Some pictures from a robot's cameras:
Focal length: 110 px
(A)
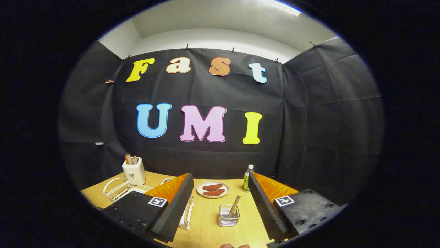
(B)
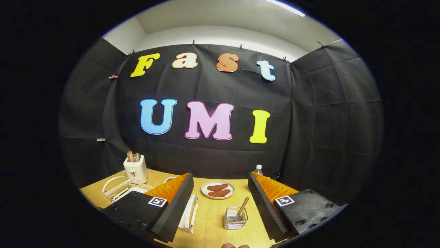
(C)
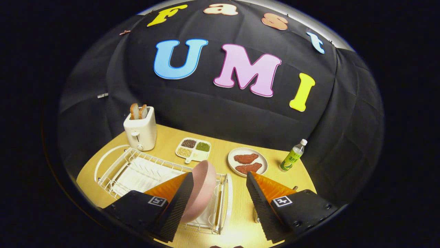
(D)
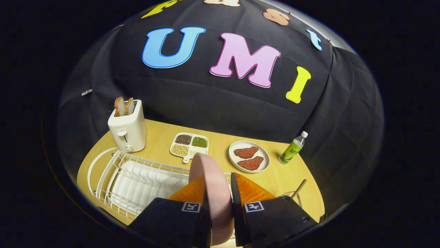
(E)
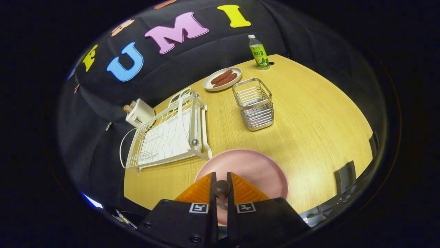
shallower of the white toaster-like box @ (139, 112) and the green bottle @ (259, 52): The green bottle.
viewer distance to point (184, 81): 26.7 inches.
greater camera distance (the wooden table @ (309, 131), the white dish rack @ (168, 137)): The white dish rack.
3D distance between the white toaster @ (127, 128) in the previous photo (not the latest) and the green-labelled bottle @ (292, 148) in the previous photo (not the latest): 26.0 inches.
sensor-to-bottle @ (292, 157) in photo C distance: 16.8 inches.
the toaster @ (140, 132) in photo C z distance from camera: 14.4 inches.
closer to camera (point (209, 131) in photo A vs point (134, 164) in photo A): Point (134, 164) in photo A.
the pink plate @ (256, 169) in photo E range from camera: 8.1 inches.
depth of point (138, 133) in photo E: 18.3 inches.
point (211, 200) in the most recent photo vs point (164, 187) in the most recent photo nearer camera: Point (211, 200) in the most recent photo.
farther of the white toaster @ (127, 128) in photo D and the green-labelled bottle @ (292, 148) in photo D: The green-labelled bottle.
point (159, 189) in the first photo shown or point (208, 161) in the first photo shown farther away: Point (208, 161) in the first photo shown.
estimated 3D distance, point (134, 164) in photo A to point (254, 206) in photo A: 28.7 inches.
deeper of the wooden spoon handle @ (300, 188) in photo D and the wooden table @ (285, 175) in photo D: The wooden table.
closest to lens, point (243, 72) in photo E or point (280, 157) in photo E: Point (280, 157) in photo E.
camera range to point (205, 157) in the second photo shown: 31.9 inches.
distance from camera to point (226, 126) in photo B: 32.9 inches.
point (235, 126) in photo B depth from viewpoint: 33.3 inches.
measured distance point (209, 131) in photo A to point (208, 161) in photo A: 10.5 inches.
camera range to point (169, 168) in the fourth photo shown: 13.0 inches.
